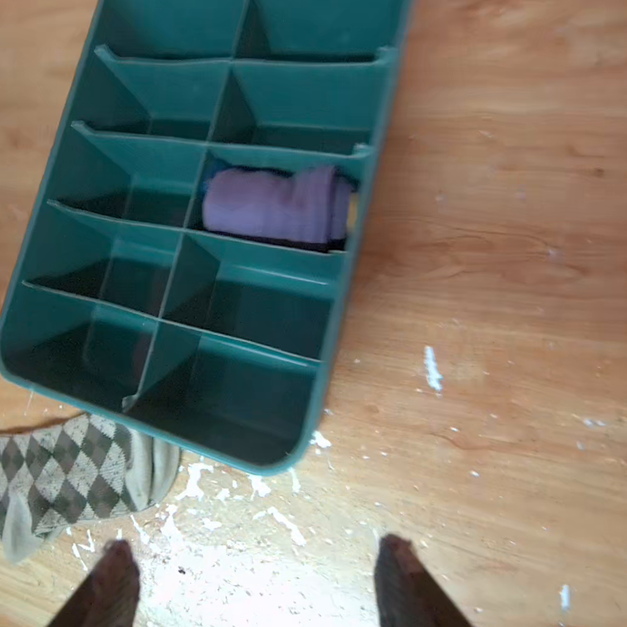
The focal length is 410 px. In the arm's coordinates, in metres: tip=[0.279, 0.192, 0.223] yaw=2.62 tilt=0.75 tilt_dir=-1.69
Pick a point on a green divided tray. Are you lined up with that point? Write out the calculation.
Green divided tray: at (171, 326)
Spot straight below the gripper: (355, 466)
Gap right in the picture ≈ -0.116 m
Gap up in the picture ≈ 0.089 m
Picture right, in the arm's axes = (cos(yaw), sin(yaw)) = (cos(2.62), sin(2.62)) = (-0.867, 0.498)
Picture up, in the arm's axes = (-sin(yaw), cos(yaw)) = (-0.498, -0.867)
Move = gap right × picture right + gap up × picture up = -0.116 × (-0.867, 0.498) + 0.089 × (-0.498, -0.867) = (0.056, -0.135) m
New position = tip + move = (0.279, 0.192) + (0.056, -0.135) = (0.335, 0.057) m
Distance to move = √(0.056² + (-0.135)²) = 0.146 m
Lined up (within 0.02 m)? 0.146 ≥ 0.02, so no
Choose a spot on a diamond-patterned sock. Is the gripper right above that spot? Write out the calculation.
Diamond-patterned sock: at (8, 487)
Spot straight below the gripper: (355, 466)
Gap right in the picture ≈ -0.291 m
Gap up in the picture ≈ -0.023 m
Picture right, in the arm's axes = (cos(yaw), sin(yaw)) = (cos(2.62), sin(2.62)) = (-0.867, 0.498)
Picture up, in the arm's axes = (-sin(yaw), cos(yaw)) = (-0.498, -0.867)
Move = gap right × picture right + gap up × picture up = -0.291 × (-0.867, 0.498) + (-0.023) × (-0.498, -0.867) = (0.264, -0.125) m
New position = tip + move = (0.279, 0.192) + (0.264, -0.125) = (0.543, 0.067) m
Distance to move = √(0.264² + (-0.125)²) = 0.292 m
Lined up (within 0.02 m)? 0.292 ≥ 0.02, so no
